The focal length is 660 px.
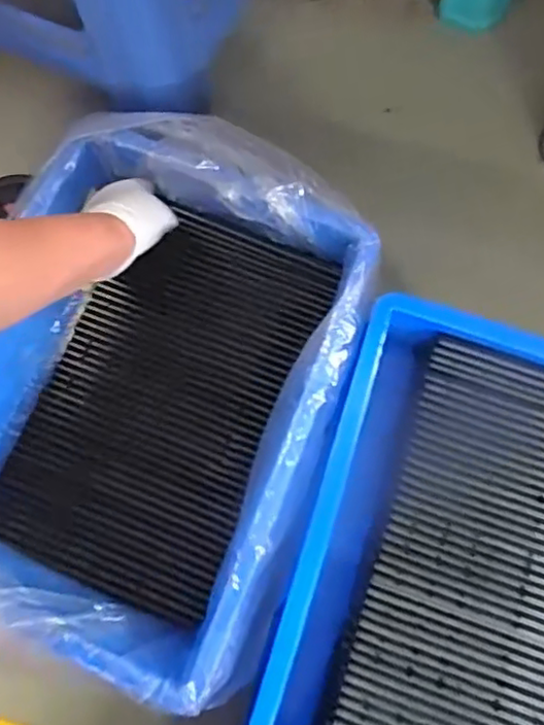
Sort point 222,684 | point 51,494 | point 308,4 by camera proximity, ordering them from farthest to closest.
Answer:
point 308,4
point 51,494
point 222,684

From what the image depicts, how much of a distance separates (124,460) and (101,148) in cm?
29.6

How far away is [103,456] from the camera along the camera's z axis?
653mm

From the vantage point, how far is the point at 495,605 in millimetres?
578

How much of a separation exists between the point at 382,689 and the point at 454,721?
58 mm

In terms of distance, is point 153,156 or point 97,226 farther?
point 153,156

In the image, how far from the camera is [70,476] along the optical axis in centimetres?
64.8

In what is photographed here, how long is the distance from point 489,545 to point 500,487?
0.046m

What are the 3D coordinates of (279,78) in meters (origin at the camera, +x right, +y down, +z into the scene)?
(0.010, -0.350, 0.764)

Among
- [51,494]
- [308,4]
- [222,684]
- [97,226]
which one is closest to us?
[97,226]

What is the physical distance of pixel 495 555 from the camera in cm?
58.0

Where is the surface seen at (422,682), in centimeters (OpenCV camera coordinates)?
(11.7, 24.1, 57.9)

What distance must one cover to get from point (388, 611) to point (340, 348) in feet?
0.690

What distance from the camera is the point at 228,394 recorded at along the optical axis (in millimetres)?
655

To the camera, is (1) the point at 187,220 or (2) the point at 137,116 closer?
(2) the point at 137,116

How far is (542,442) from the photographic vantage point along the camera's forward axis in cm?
59.1

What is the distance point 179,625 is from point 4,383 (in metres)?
0.265

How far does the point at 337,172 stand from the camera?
27.50 inches

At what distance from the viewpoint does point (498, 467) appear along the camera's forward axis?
59.0cm

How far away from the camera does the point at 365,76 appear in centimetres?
76.2

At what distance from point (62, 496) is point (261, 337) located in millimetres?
236

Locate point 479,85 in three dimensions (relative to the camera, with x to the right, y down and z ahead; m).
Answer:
(0.251, -0.335, 0.756)

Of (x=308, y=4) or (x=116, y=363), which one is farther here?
(x=308, y=4)
